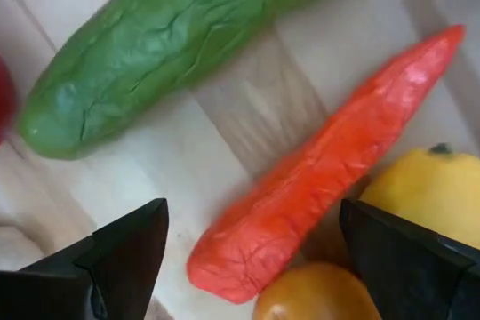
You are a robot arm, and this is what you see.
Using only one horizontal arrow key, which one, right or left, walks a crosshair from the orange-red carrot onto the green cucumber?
left

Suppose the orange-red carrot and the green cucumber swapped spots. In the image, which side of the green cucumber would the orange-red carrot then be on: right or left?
left

